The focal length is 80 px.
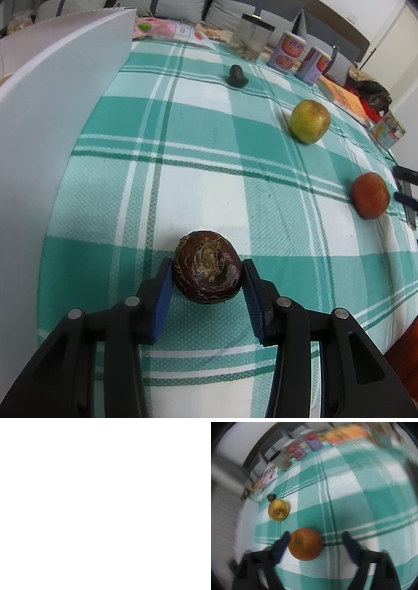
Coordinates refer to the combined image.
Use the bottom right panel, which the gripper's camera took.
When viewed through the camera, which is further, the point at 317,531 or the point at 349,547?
the point at 317,531

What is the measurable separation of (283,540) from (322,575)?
12.9 cm

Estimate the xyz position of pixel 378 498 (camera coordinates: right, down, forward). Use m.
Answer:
(0.136, -0.027, 0.133)

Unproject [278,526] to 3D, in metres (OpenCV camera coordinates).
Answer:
(-0.131, 0.055, 0.254)

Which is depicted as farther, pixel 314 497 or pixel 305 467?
pixel 305 467

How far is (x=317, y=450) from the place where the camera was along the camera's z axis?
1.017 feet

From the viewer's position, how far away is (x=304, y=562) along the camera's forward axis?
0.17 m

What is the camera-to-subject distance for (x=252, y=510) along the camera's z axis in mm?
353

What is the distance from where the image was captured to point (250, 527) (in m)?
0.32

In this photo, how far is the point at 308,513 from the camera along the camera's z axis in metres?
0.21

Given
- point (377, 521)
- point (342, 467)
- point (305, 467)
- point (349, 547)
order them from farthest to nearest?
point (305, 467)
point (342, 467)
point (377, 521)
point (349, 547)

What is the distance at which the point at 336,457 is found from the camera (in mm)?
237

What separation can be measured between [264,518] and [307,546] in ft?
1.02

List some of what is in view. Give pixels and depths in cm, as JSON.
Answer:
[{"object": "small dark fruit", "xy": [271, 497], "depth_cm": 29.7}, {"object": "red apple", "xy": [305, 544], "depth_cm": 12.5}, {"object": "desk", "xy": [360, 502], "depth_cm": 15.3}, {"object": "yellow apple", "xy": [278, 510], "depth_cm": 20.3}]

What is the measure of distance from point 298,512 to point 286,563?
0.526ft

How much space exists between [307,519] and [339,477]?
14.5cm

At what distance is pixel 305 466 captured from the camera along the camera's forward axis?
0.30 meters

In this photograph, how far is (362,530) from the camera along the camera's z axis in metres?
0.13
